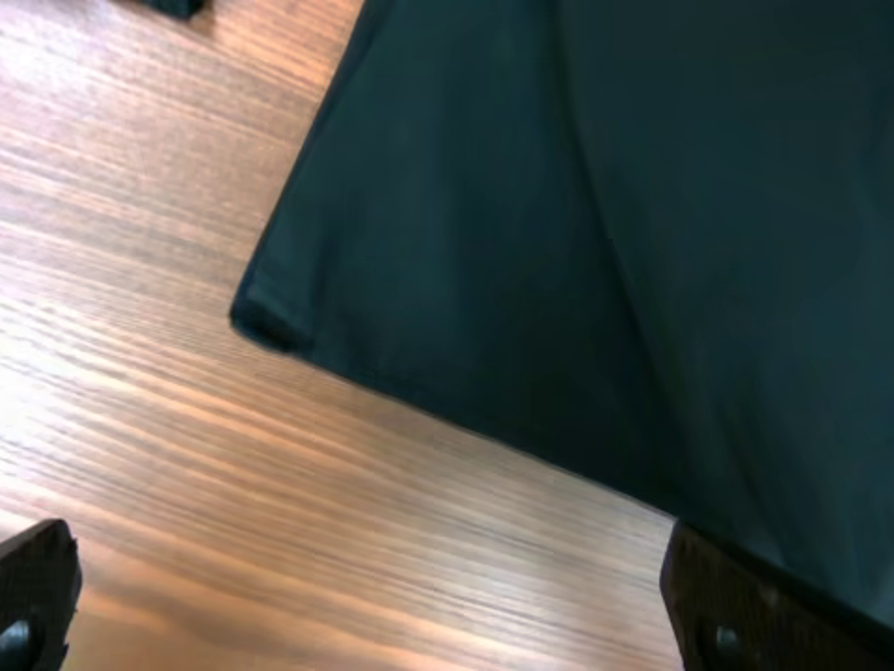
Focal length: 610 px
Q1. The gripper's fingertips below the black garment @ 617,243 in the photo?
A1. Yes.

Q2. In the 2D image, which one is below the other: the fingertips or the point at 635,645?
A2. The point at 635,645 appears below the fingertips in the 2D image.

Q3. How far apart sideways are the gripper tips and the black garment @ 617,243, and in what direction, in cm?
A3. My estimate is 10.8 cm to the right.

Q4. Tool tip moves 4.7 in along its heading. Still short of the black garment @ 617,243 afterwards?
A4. yes

